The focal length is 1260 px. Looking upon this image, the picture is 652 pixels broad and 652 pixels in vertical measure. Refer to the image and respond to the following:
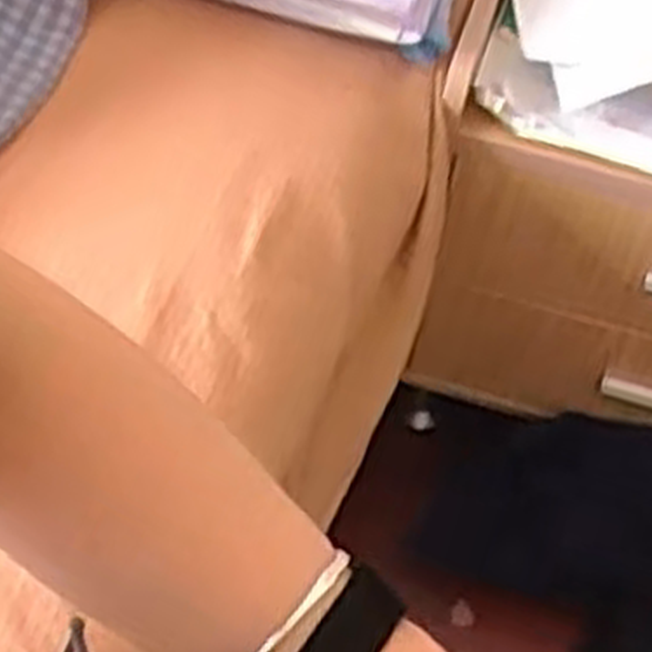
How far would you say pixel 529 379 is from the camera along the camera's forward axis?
3.876 ft

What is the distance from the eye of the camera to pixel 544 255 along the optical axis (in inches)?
41.12

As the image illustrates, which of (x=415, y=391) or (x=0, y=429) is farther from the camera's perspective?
(x=415, y=391)

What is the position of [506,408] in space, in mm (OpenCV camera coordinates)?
(175, 80, 1232)

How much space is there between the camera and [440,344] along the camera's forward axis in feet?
3.870

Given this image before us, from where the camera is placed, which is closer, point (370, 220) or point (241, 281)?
point (241, 281)

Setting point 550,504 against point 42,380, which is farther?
point 550,504

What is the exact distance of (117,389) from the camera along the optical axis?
39.5cm

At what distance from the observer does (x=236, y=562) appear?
40.6 cm

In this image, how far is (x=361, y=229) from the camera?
874 mm

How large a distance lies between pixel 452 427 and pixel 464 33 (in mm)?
491

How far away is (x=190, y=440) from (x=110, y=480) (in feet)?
0.096

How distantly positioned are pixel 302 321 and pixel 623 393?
431 mm

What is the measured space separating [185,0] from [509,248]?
33.5cm

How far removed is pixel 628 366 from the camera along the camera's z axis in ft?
3.698

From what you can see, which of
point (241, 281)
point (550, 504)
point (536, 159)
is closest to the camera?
point (241, 281)

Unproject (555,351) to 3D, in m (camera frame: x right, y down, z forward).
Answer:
(0.205, 0.022, 1.137)

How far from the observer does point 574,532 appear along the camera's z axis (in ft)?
4.141

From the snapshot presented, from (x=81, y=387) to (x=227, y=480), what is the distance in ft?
0.187

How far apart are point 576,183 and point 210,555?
0.645 meters

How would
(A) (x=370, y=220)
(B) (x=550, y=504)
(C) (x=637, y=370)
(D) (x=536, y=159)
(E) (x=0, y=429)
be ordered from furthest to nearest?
(B) (x=550, y=504)
(C) (x=637, y=370)
(D) (x=536, y=159)
(A) (x=370, y=220)
(E) (x=0, y=429)

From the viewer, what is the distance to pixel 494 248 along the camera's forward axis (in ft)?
3.465

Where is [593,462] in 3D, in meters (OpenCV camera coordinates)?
(0.266, 0.135, 1.266)
